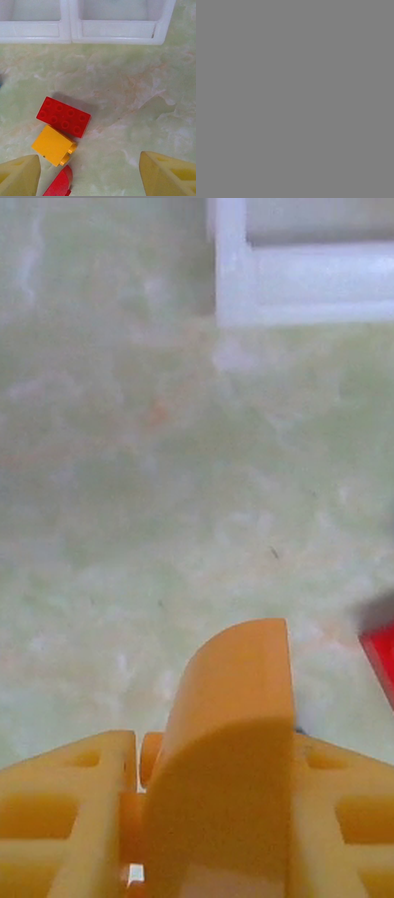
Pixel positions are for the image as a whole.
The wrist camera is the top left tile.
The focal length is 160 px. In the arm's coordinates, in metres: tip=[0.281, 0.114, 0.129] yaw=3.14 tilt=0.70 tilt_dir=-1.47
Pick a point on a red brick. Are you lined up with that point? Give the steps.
Red brick: at (63, 116)
Going straight down, the gripper lands at: (98, 149)
Offset right in the image ≈ -0.040 m
Offset up in the image ≈ 0.043 m
Image right, in the arm's axes = (cos(yaw), sin(yaw)) = (cos(3.14), sin(3.14)) = (-1.000, 0.002)
Image up, in the arm's axes = (-sin(yaw), cos(yaw)) = (-0.002, -1.000)
Move = offset right * image right + offset up * image up = -0.040 * (-1.000, 0.002) + 0.043 * (-0.002, -1.000) = (0.040, -0.043) m
Target = tip + move = (0.281, 0.114) + (0.040, -0.043) = (0.321, 0.071) m
Distance to move = sqrt(0.040^2 + (-0.043)^2) = 0.059 m
Lined up (within 0.02 m)? 0.059 >= 0.02, so no
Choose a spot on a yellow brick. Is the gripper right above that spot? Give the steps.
Yellow brick: at (53, 145)
Going straight down, the gripper lands at: (98, 149)
Offset right in the image ≈ -0.049 m
Offset up in the image ≈ 0.008 m
Image right, in the arm's axes = (cos(yaw), sin(yaw)) = (cos(3.14), sin(3.14)) = (-1.000, 0.002)
Image up, in the arm's axes = (-sin(yaw), cos(yaw)) = (-0.002, -1.000)
Move = offset right * image right + offset up * image up = -0.049 * (-1.000, 0.002) + 0.008 * (-0.002, -1.000) = (0.049, -0.008) m
Target = tip + move = (0.281, 0.114) + (0.049, -0.008) = (0.330, 0.106) m
Distance to move = sqrt(0.049^2 + (-0.008)^2) = 0.050 m
Lined up (within 0.02 m)? 0.050 >= 0.02, so no
